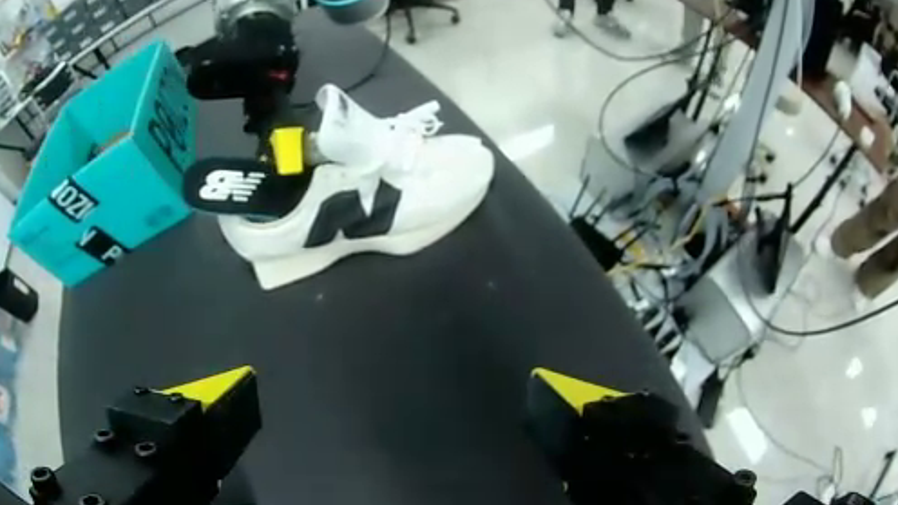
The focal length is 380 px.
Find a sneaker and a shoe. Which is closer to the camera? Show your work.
Sneaker: pixel (605, 20), depth: about 210.6 cm
Shoe: pixel (397, 187), depth: about 36.3 cm
Comparison: 36.3 < 210.6
Answer: shoe
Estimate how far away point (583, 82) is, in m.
1.72
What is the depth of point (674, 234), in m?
0.94
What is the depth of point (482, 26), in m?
2.18
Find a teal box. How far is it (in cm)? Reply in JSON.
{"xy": [102, 187], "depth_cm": 38.2}
